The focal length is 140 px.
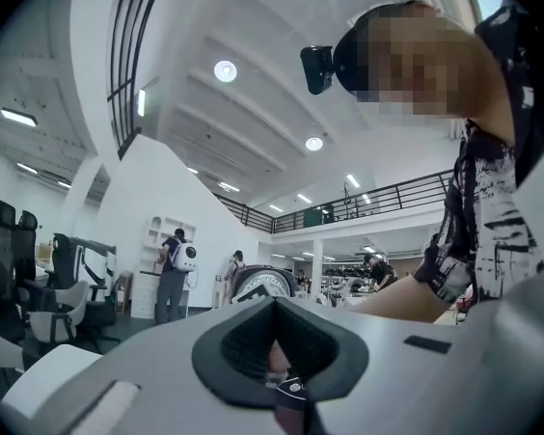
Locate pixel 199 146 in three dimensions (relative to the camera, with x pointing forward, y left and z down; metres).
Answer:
(6.207, 3.449, -3.445)

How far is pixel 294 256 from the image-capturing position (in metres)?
8.743

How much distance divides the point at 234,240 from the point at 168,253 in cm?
211.9

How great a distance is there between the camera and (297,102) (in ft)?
14.301

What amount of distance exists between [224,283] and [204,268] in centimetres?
56.6

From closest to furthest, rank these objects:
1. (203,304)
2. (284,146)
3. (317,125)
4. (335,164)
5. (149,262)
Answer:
(149,262), (203,304), (317,125), (335,164), (284,146)

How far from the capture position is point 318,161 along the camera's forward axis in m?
6.202

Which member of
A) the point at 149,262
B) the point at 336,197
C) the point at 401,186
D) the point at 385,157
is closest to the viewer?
the point at 149,262

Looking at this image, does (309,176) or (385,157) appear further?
(309,176)

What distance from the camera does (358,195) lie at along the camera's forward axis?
4.412 meters

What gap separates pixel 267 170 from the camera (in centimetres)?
769.3

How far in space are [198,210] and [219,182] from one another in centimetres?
564.9

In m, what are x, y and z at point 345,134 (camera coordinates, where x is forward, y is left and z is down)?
(5.055, -2.911, -3.323)

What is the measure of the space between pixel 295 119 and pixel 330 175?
261.4cm

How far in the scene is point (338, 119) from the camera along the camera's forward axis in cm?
452.0

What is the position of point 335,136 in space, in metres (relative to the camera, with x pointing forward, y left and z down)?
(5.191, -2.503, -3.253)

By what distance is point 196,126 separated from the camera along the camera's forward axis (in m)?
5.262

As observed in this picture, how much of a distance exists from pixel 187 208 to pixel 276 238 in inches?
164.85

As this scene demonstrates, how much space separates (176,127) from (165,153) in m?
3.570

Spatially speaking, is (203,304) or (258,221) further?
(258,221)

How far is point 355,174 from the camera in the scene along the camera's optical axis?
611.0 centimetres

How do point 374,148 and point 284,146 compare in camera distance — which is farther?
point 284,146

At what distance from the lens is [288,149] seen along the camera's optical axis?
21.371 ft
